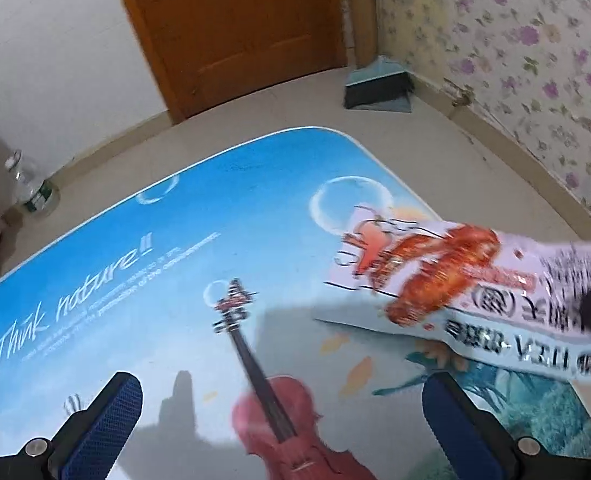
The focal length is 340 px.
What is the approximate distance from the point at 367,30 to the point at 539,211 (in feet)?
3.325

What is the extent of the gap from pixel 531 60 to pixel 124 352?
44.32 inches

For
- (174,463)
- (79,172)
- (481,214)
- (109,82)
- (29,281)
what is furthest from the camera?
(79,172)

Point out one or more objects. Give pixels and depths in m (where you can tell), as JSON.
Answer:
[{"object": "blue picture table", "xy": [152, 256], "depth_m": 0.190}, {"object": "orange door", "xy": [238, 12], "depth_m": 1.149}, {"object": "water bottle", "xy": [29, 181]}, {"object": "white snack packet", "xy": [473, 290], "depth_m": 0.128}]

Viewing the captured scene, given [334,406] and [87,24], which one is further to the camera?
[87,24]

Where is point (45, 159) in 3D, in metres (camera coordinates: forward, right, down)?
(1.176, -1.112, -0.400)

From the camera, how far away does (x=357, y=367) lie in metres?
0.132

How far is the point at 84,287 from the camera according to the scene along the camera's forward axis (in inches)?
7.24

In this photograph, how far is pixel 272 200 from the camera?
0.204 metres

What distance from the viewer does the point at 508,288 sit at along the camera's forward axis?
124 millimetres

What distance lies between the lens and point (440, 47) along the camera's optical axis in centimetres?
102.3

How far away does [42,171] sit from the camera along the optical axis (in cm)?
120.0

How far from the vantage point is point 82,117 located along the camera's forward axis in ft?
3.804

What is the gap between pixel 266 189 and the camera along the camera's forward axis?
0.691ft

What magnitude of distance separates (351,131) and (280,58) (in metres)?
0.568

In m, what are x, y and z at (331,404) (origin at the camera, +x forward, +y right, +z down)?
(0.123, 0.015, 0.066)

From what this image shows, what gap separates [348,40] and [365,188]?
5.142 ft

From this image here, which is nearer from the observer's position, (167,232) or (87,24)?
(167,232)
